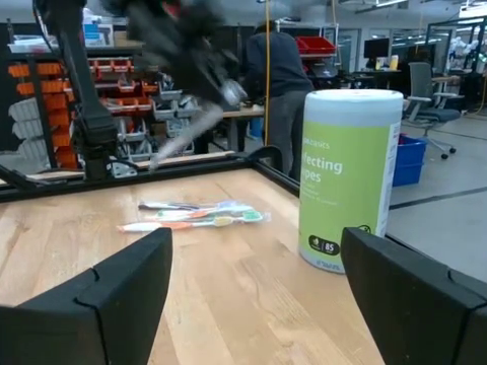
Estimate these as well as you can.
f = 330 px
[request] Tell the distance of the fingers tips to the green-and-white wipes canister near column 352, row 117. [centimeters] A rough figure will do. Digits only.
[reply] 27
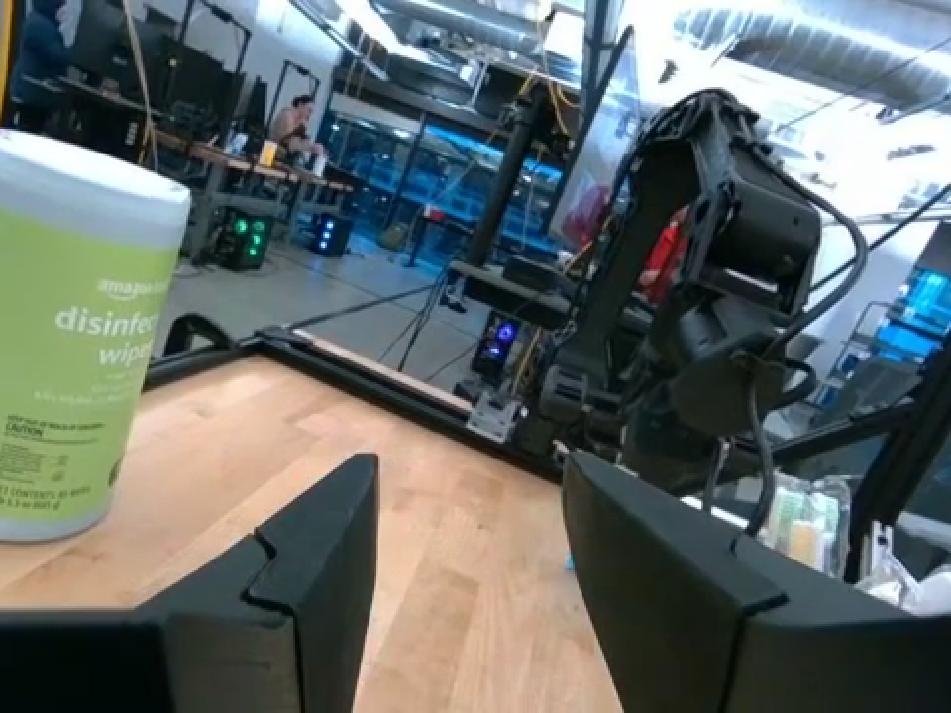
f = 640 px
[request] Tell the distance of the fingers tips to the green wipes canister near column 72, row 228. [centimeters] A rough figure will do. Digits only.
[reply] 29
